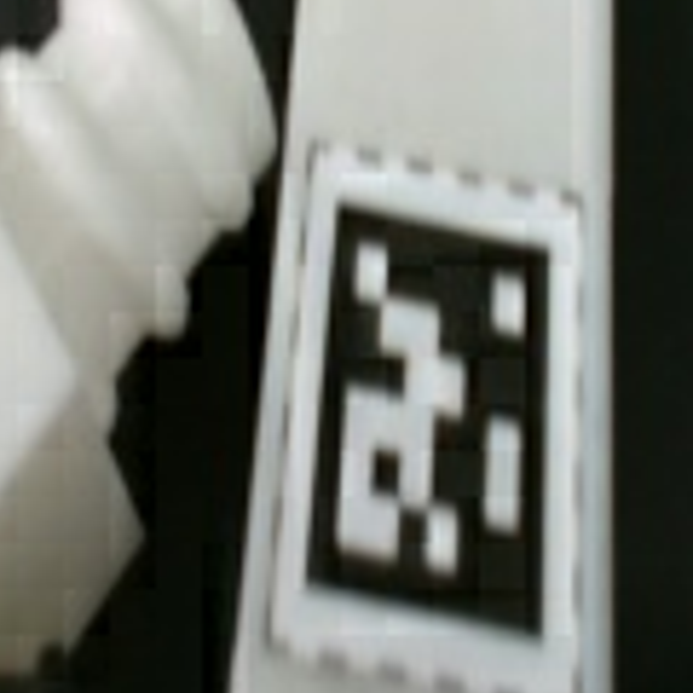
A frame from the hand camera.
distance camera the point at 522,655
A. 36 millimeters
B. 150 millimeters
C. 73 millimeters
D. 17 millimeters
C
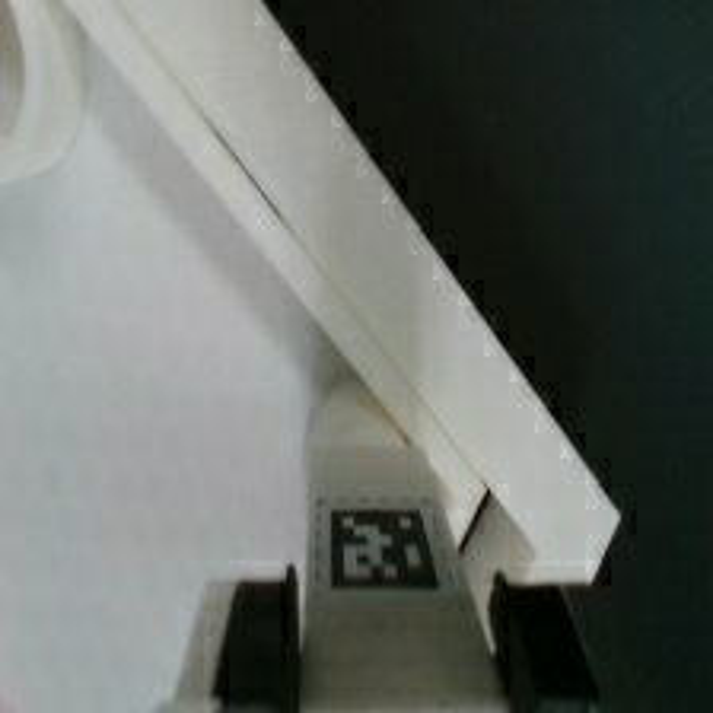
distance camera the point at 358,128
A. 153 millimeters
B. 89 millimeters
A
